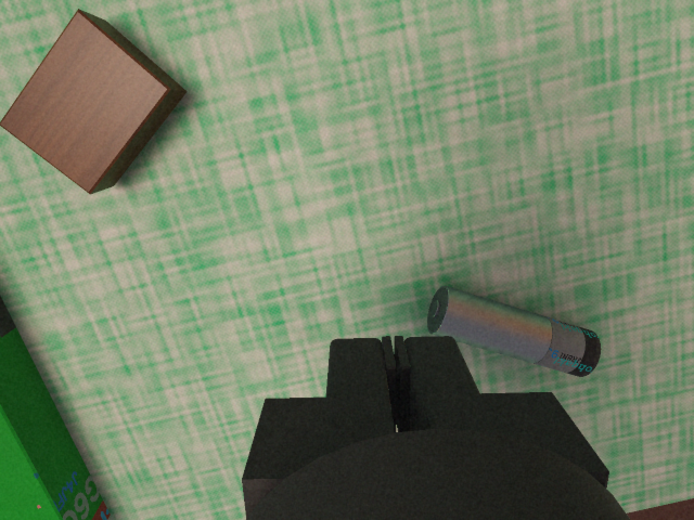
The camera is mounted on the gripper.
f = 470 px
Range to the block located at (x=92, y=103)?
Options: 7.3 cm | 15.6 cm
15.6 cm
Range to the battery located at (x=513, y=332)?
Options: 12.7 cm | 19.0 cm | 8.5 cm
19.0 cm
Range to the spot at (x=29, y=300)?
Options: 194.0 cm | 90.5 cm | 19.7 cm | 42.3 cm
19.7 cm
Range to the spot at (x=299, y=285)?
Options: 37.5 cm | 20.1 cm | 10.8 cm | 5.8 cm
20.1 cm
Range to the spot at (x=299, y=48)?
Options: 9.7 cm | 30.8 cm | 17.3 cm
17.3 cm
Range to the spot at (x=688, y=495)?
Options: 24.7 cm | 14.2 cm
24.7 cm
